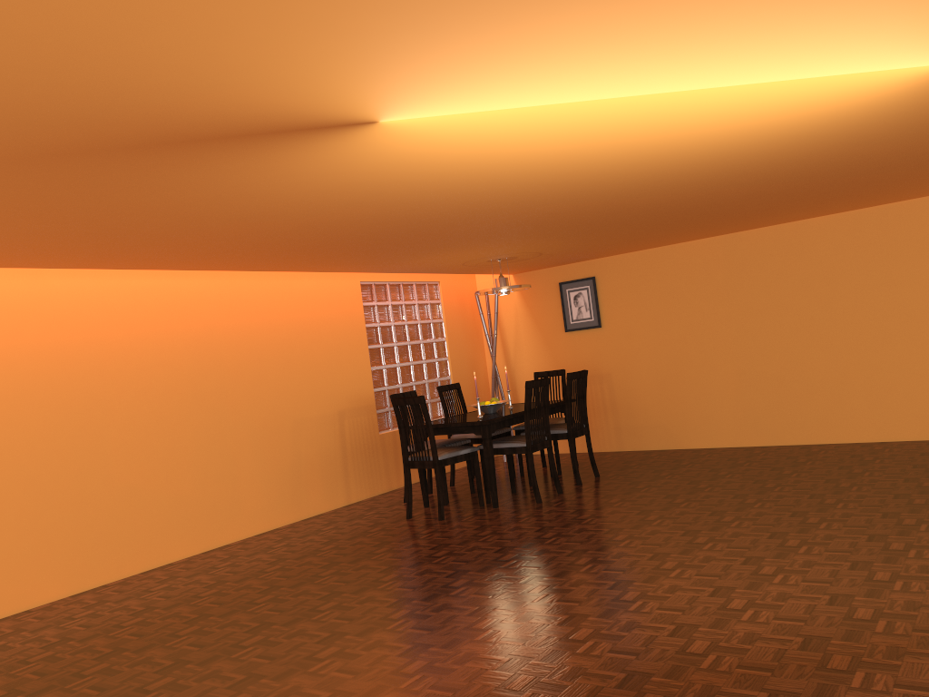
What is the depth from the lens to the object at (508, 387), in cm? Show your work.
Edge pixels: (506, 366), (510, 408)
Actual size parallel to the image plane: about 32.1 cm
Size in the image = sqrt((510 - 506)^2 + (408 - 366)^2) = 42 px
Focal length: about 800 px
Distance = focal length * actual size / size in the image = 800 * 32.1 / 42 = 611.4 cm
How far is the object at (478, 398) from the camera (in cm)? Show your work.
Edge pixels: (473, 371), (480, 419)
Actual size parallel to the image plane: about 33.6 cm
Size in the image = sqrt((480 - 473)^2 + (419 - 371)^2) = 49 px
Distance = focal length * actual size / size in the image = 800 * 33.6 / 49 = 548.6 cm
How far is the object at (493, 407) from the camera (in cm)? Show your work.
Edge pixels: (476, 409), (511, 407)
Actual size parallel to the image plane: about 25.2 cm
Size in the image = sqrt((511 - 476)^2 + (409 - 407)^2) = 35 px
Distance = focal length * actual size / size in the image = 800 * 25.2 / 35 = 576.0 cm
